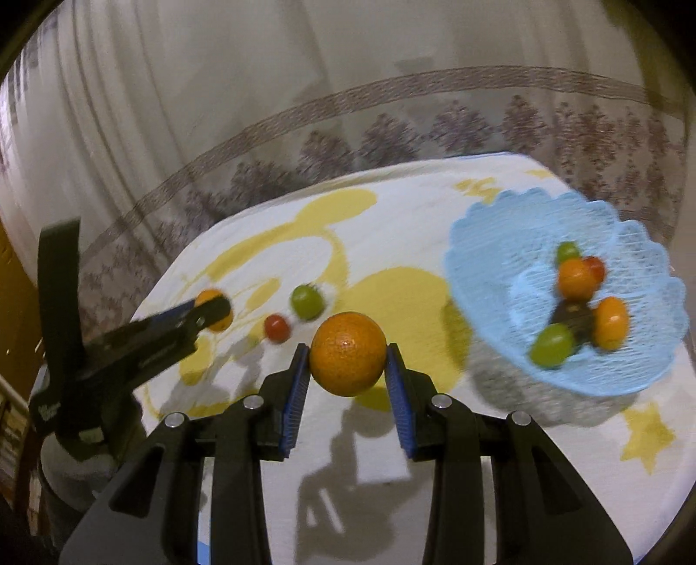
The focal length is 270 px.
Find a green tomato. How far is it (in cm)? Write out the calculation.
Pixel: (305, 300)
Opposite edges: (296, 287), (317, 316)
Size in the image = sqrt((317 - 296)^2 + (316 - 287)^2) = 36 px
Actual size ≈ 3.5 cm
Distance from the camera = focal length * actual size / size in the image = 270 * 3.5 / 36 = 26.2 cm
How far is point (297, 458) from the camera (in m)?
0.168
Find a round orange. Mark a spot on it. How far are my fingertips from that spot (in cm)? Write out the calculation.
Where the fingertips would meet: pixel (347, 357), depth ≈ 12.9 cm
Round orange: pixel (349, 346), depth ≈ 10.9 cm
Ahead = object depth - fingertip depth = 10.9 - 12.9 = -2.0 cm
Right of the fingertips ≈ 0.0 cm
Down from the fingertips ≈ -1.1 cm
Total distance = sqrt(ahead^2 + right^2 + down^2) = sqrt((-2.0)^2 + 0.0^2 + (-1.1)^2) = 2.3 cm
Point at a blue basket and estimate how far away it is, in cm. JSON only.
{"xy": [501, 256], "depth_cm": 21.5}
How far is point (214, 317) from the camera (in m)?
0.187
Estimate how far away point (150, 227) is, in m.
0.600
